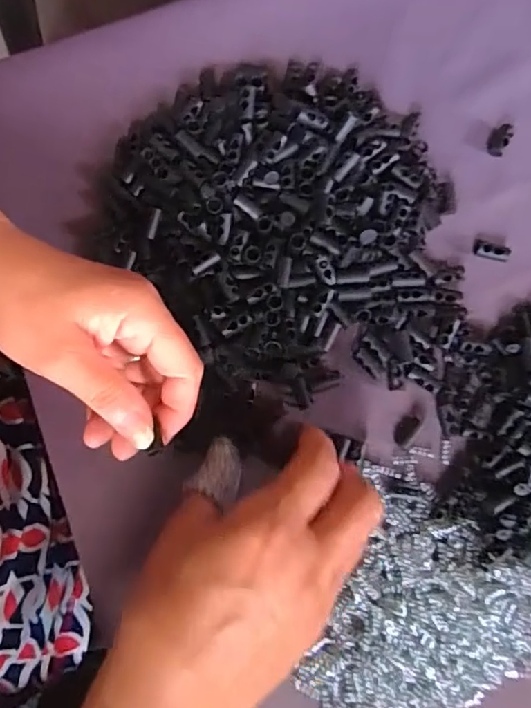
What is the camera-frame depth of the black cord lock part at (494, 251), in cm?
31.8
